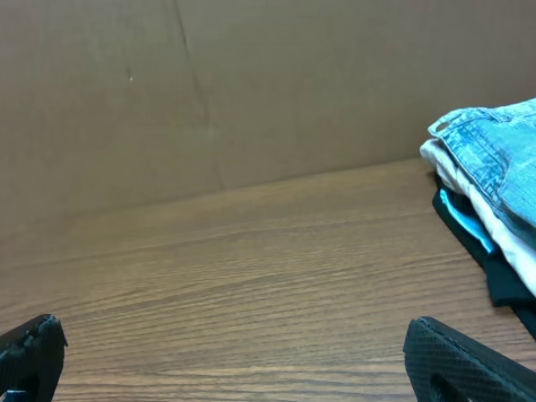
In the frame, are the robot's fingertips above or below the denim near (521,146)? below
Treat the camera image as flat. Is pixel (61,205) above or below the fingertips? above
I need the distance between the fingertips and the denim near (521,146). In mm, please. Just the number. 393
